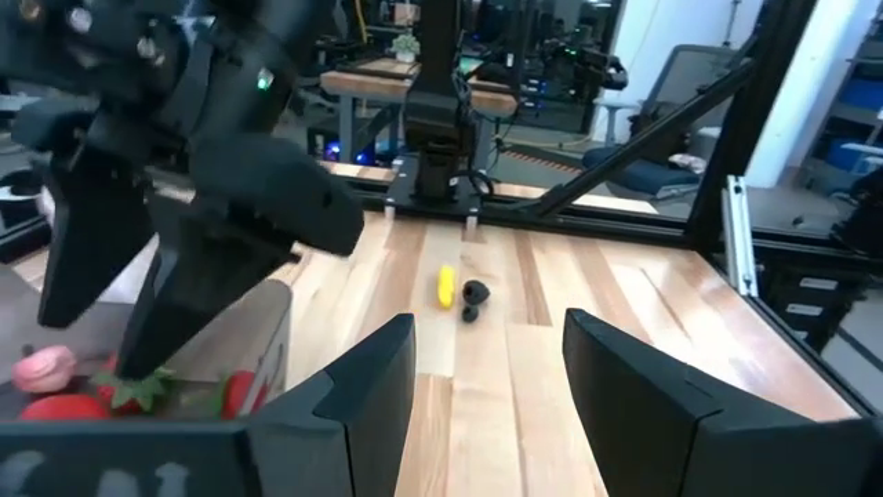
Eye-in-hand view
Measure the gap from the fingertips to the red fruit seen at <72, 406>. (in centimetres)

24.5 centimetres

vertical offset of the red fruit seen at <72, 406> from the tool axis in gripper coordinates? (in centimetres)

down 9.8 centimetres

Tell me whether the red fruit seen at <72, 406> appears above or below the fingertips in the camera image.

below

